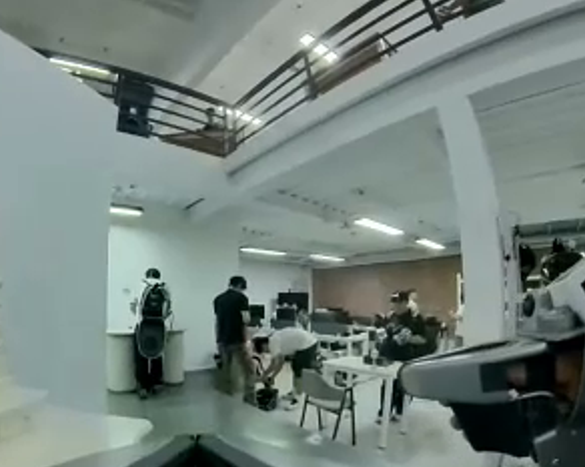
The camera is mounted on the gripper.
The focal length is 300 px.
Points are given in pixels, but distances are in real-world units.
Measured point to point, the spot at (x=417, y=145) and the spot at (x=153, y=15) are 4.60 m apart.
The additional distance from the camera to the spot at (x=231, y=97), beyond the spot at (x=217, y=177), is 1.92 m.
The camera depth at the spot at (x=277, y=25) is 4.24 m.
The range from the camera to the spot at (x=391, y=157) is 3.09 m.
The spot at (x=417, y=145) lies at roughly 2.78 m from the camera.
The distance between the lens and the spot at (x=283, y=47) is 4.61 m.
The camera sees the spot at (x=153, y=15) at a depth of 4.31 m.
